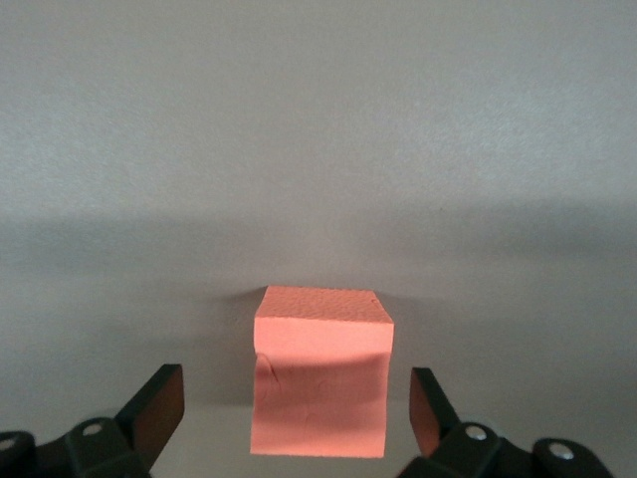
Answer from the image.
**how far away is the orange block @ x=321, y=371 from the camera in this shot
I need it in millimetres. No need to be exact.**
161 millimetres.

**Range to pixel x=270, y=371 in millimetres? No need to be exact.**
160 millimetres.

**is the camera less than 300 millimetres away from pixel x=609, y=251**
Yes.

**I'm wondering how far pixel x=538, y=133 is from the orange block @ x=321, y=371. I need it in millimetres. No need to be exact.**
168 millimetres.

